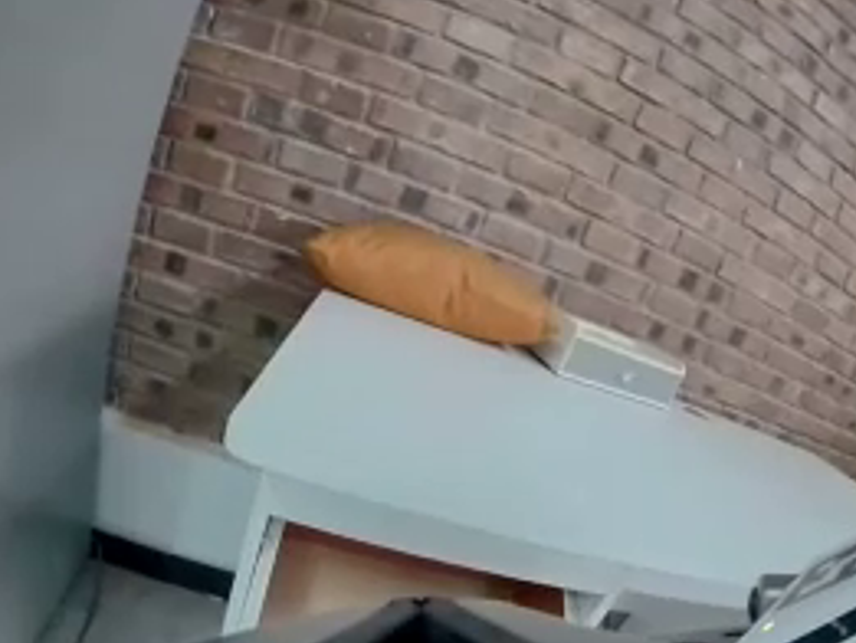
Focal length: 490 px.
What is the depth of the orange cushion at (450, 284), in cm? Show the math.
True size ≈ 35.8 cm
Edges: (317, 237), (551, 321)
Size in pixels = √((551 − 317)² + (321 − 237)²) = 249 px
Depth = focal length × true size / size in pixels = 490 × 35.8 / 249 = 70.4 cm
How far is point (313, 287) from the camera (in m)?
0.848
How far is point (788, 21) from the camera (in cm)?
76.0
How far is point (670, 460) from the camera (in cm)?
58.8
